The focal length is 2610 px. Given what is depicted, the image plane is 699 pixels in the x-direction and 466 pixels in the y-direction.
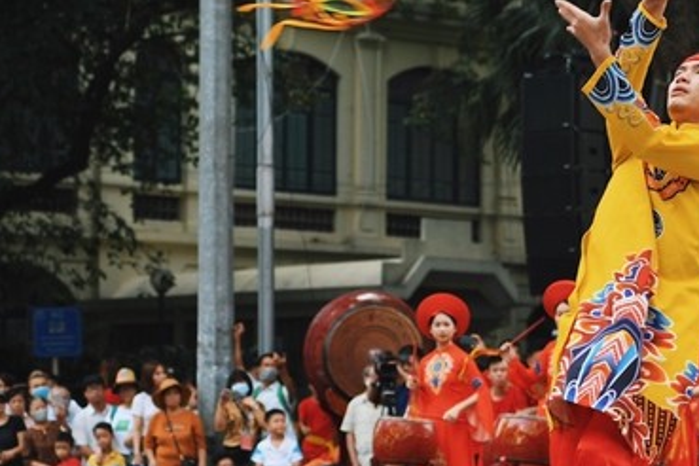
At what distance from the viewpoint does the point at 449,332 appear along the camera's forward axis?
18.5 metres

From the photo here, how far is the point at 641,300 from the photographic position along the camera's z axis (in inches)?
304

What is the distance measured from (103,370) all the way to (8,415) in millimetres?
2077

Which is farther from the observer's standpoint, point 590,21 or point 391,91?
point 391,91

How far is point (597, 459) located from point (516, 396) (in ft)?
41.0

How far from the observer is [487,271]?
44.7 m

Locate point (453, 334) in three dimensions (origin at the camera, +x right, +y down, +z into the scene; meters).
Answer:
(0.75, 0.73, 18.74)

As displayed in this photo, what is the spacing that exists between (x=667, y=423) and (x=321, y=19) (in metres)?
1.93

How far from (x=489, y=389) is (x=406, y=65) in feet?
100

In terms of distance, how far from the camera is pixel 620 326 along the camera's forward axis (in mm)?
7694

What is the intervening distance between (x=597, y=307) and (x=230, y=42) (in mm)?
15227

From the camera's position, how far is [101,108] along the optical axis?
113ft

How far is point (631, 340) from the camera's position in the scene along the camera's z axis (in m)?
7.67

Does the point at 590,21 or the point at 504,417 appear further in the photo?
the point at 504,417

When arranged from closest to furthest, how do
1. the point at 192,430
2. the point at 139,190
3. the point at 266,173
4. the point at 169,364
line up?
the point at 192,430 → the point at 266,173 → the point at 169,364 → the point at 139,190

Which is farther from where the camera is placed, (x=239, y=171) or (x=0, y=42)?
(x=239, y=171)

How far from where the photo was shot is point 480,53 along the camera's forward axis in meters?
42.1

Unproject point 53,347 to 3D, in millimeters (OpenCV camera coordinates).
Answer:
(-3946, 1530, 34803)

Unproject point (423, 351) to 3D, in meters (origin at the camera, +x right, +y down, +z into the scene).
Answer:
(0.66, 1.06, 23.38)

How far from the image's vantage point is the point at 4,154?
37306mm

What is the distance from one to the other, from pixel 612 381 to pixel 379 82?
139 ft

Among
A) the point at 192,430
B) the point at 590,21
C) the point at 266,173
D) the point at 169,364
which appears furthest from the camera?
the point at 169,364

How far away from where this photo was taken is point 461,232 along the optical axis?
51.5 m
